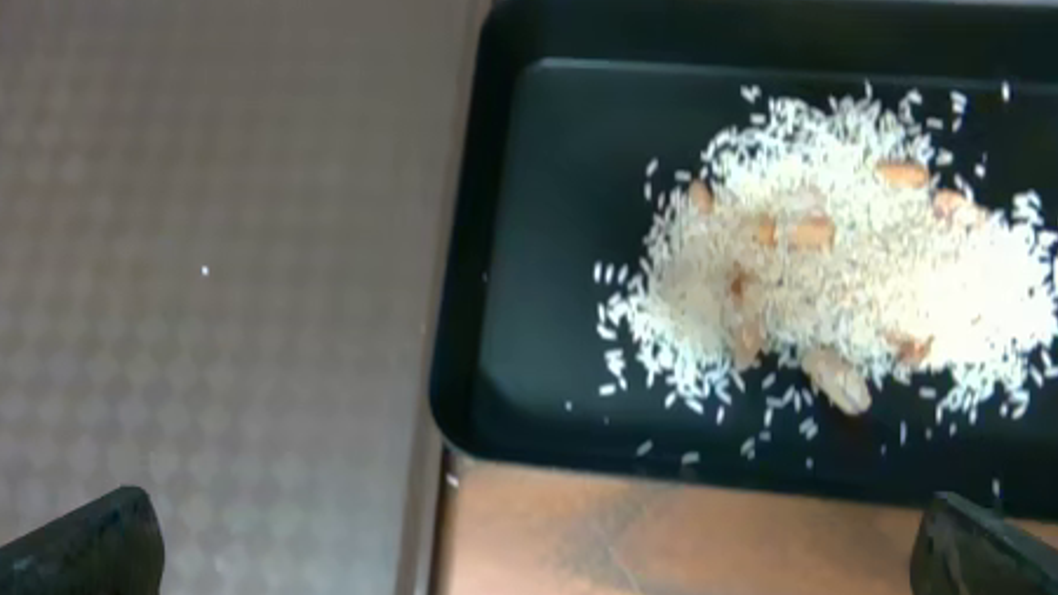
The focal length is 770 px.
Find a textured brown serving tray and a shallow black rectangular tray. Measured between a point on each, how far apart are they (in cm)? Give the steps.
Textured brown serving tray: at (114, 269), depth ≈ 32.8 cm
Shallow black rectangular tray: at (614, 69), depth ≈ 33.3 cm
Difference in the image plane ≈ 23.3 cm
Depth difference = 33.3 - 32.8 = 0.5 cm
Straight-line distance = √(difference in the image plane² + depth difference²) = √(23.3² + 0.5²) = 23.3 cm
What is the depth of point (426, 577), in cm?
27.8
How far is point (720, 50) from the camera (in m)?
0.320
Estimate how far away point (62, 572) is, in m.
0.077
